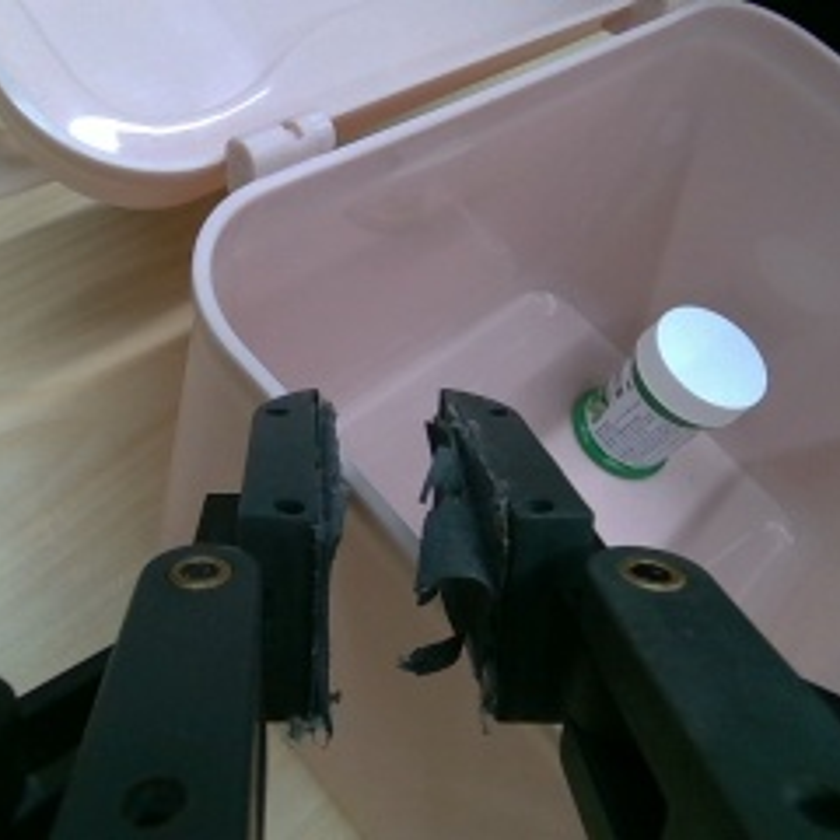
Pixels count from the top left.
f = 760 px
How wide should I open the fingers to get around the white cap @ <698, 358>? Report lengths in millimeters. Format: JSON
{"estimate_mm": 38}
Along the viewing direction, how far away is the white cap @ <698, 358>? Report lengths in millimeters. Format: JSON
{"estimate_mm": 244}
